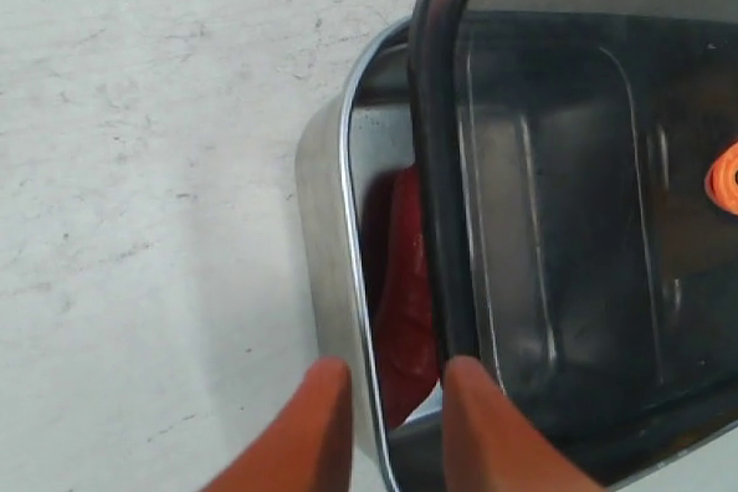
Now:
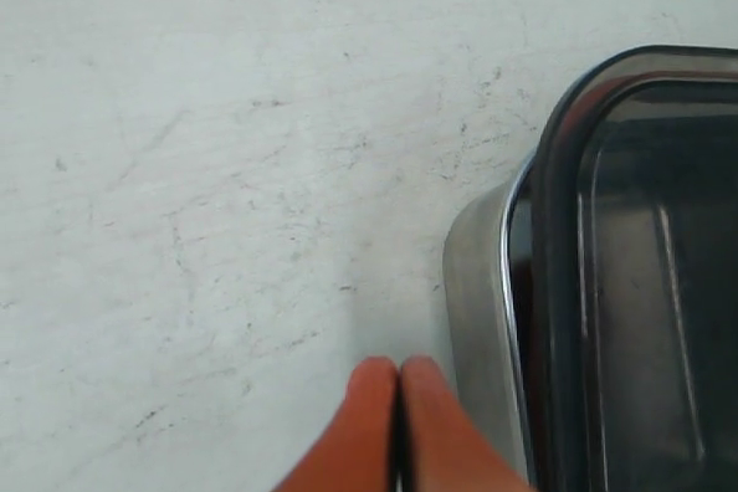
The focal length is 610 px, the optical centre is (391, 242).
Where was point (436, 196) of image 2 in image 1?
[288, 98]
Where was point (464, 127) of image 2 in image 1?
[318, 22]
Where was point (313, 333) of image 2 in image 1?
[146, 244]
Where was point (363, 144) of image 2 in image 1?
[201, 34]
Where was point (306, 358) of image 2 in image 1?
[138, 271]
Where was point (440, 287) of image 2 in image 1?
[293, 196]
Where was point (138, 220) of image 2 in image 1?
out of view
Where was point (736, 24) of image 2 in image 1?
out of view
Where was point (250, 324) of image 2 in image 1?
[67, 234]
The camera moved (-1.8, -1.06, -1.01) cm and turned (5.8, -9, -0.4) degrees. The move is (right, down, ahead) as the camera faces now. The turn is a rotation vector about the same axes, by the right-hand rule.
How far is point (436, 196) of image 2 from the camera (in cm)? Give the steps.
Match in image 1: (288, 98)
Lens distortion: small
With the camera's turn undone = (288, 98) rotated by (-5.8, 9, 0.4) degrees = (387, 163)
Parallax in x = 387 - 436 = -49 px
Pixels from centre = 387 - 391 = -4 px
Depth = (focal length · move right - pixels from centre · move ahead) / parallax = (610 · (-1.8) - (-4) · (-1.01)) / (-49) = (-1098 - 4.04) / (-49) = -1102.04 / (-49) = 22.5 cm
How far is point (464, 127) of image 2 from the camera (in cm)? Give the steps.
Match in image 1: (318, 22)
Lens distortion: small
With the camera's turn undone = (318, 22) rotated by (-5.8, 9, 0.4) degrees = (416, 91)
Parallax in x = 416 - 464 = -48 px
Pixels from centre = 416 - 391 = 25 px
Depth = (focal length · move right - pixels from centre · move ahead) / parallax = (610 · (-1.8) - 25 · (-1.01)) / (-48) = (-1098 - (-25.25)) / (-48) = -1072.75 / (-48) = 22.3 cm
